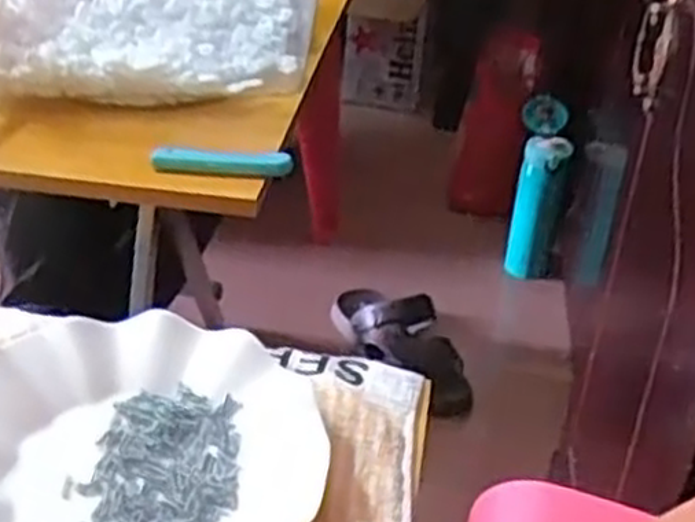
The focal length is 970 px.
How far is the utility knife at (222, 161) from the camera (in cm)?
69.9
